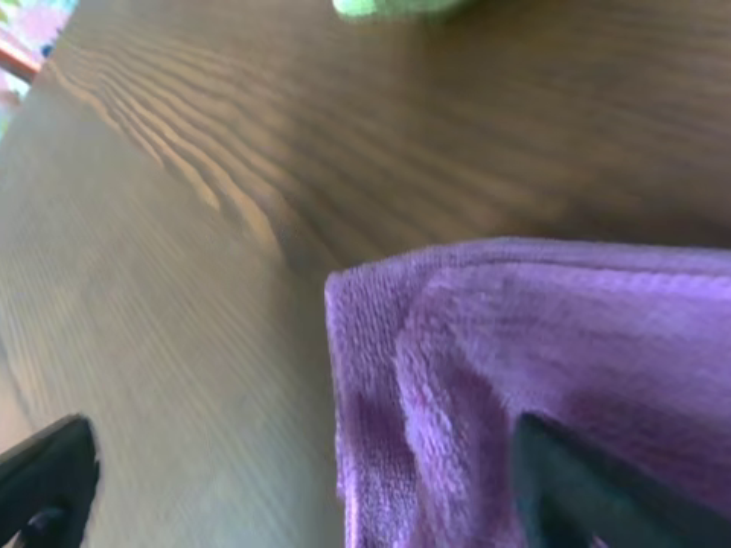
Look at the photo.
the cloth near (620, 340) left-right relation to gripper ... right
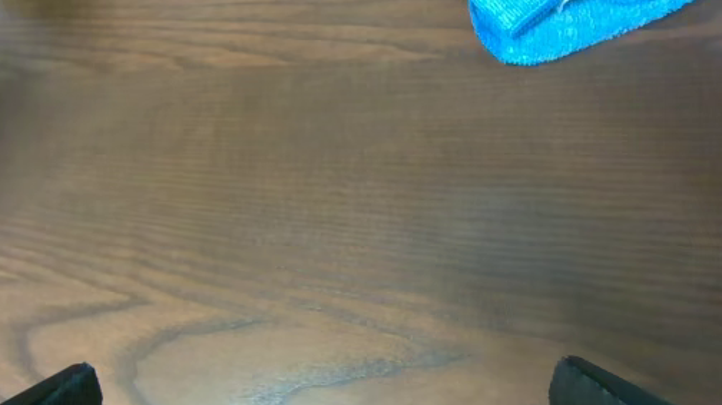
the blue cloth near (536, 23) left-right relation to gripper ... right
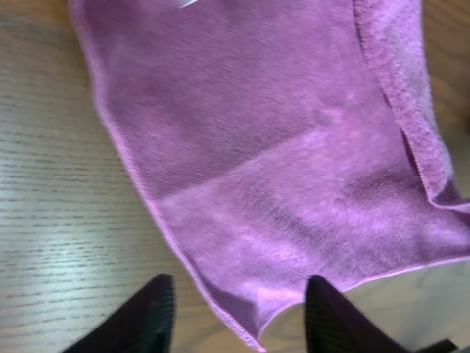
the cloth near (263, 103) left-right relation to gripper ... right
